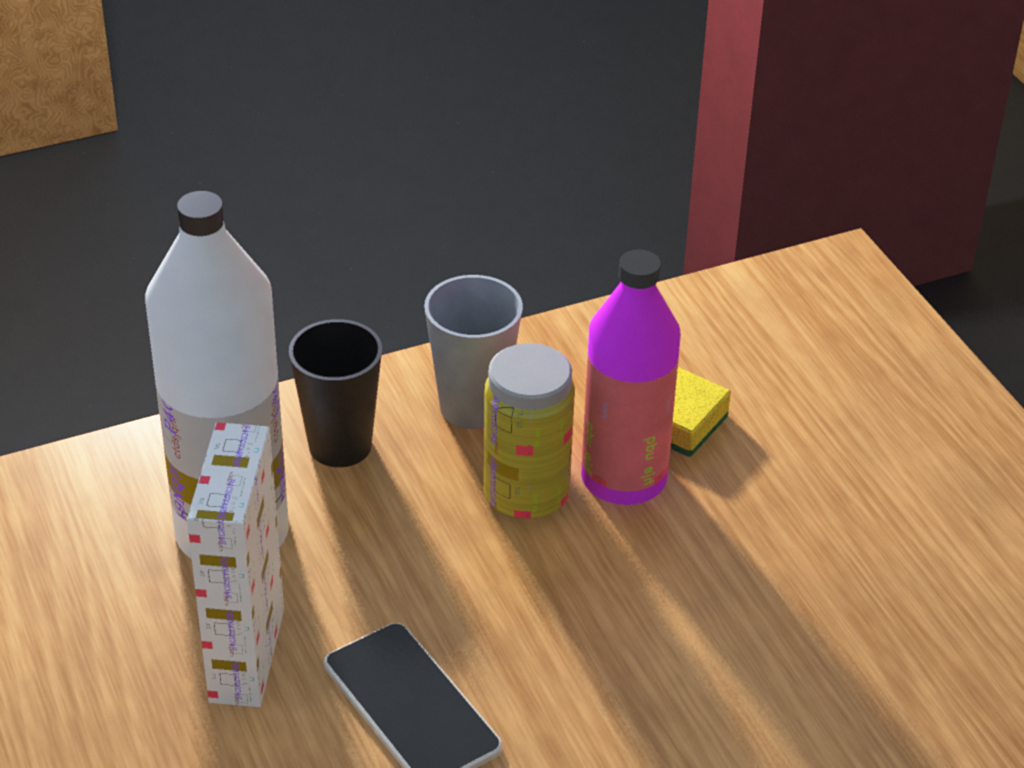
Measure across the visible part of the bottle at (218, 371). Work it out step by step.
Real span ≈ 8.6 cm
Endpoints: (155, 379), (276, 364)
Span in the image = √((276 − 155)² + (379 − 364)²) = 122 px
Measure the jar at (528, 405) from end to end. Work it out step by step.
Real span ≈ 13.9 cm
Endpoints: (525, 517), (531, 343)
Span in the image = √((531 − 525)² + (517 − 343)²) = 174 px
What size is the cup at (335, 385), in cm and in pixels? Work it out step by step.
Real span ≈ 11.8 cm
Endpoints: (335, 319), (335, 467)
Span in the image = 467 − 319 = 148 px
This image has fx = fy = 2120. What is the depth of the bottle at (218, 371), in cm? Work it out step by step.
Depth = focal length × real span / span in the image = 2120 × 8.6 / 122 = 149.4 cm
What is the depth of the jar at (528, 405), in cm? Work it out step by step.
Depth = focal length × real span / span in the image = 2120 × 13.9 / 174 = 169.4 cm
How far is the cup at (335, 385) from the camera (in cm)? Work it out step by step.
Depth = focal length × real span / span in the image = 2120 × 11.8 / 148 = 169.0 cm
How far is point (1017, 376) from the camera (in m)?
3.210
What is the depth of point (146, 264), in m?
3.373
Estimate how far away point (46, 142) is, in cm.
359.8
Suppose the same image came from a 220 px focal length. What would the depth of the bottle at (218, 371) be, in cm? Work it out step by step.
Depth = focal length × real span / span in the image = 220 × 8.6 / 122 = 15.5 cm
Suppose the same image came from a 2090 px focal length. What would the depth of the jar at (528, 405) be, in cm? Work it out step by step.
Depth = focal length × real span / span in the image = 2090 × 13.9 / 174 = 167.0 cm
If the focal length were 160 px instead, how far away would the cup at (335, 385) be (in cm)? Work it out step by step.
Depth = focal length × real span / span in the image = 160 × 11.8 / 148 = 12.8 cm
